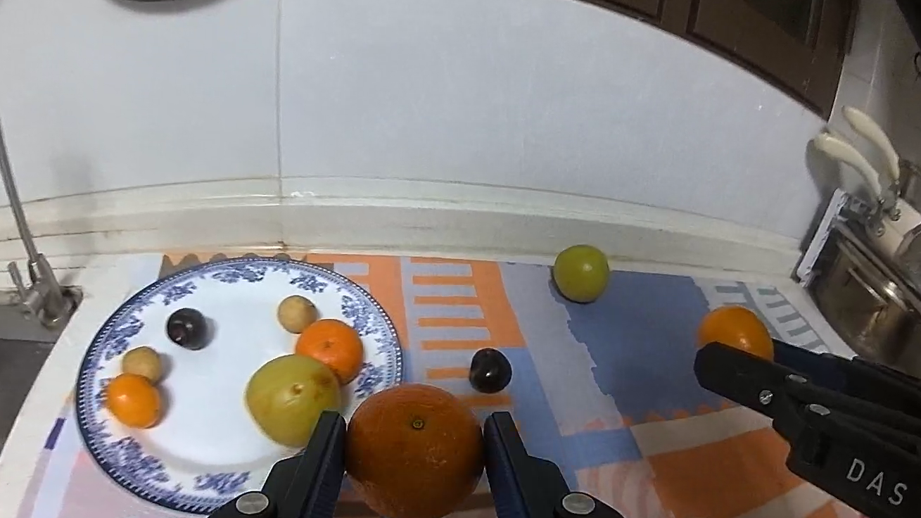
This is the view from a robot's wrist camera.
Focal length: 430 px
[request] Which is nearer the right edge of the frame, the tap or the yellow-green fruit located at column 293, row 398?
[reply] the yellow-green fruit
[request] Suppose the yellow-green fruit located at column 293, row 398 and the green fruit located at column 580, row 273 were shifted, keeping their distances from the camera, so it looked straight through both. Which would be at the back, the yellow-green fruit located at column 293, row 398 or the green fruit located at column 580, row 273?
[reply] the green fruit
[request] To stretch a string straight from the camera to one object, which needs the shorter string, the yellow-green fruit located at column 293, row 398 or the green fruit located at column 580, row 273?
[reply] the yellow-green fruit
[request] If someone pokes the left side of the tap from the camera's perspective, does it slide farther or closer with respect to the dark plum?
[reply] closer
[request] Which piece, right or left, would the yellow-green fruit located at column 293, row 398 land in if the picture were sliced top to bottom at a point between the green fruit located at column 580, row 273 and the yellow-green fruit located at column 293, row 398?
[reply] left
